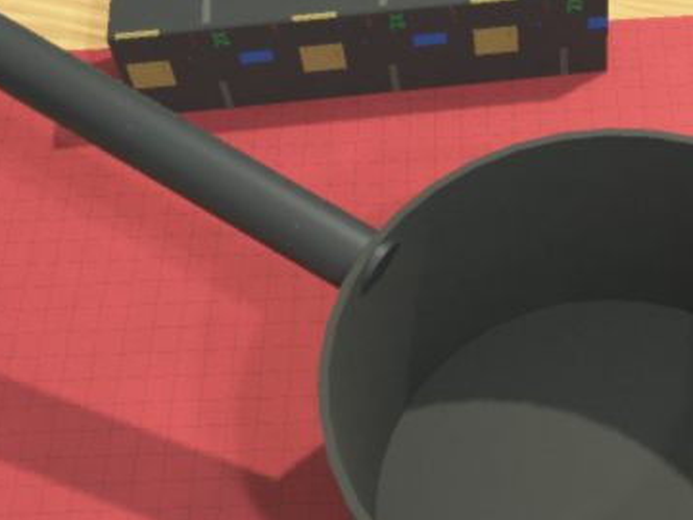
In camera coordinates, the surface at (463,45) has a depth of 56.6 cm.
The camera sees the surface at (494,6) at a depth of 54.9 cm.
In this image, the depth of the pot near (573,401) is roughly 49.3 cm.
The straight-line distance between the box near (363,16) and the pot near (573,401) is 17.1 cm.
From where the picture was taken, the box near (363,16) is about 55.3 cm away.
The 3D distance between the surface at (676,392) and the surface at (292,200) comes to 15.4 cm.
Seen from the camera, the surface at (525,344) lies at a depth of 50.9 cm.
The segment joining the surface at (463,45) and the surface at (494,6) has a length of 2.4 cm.
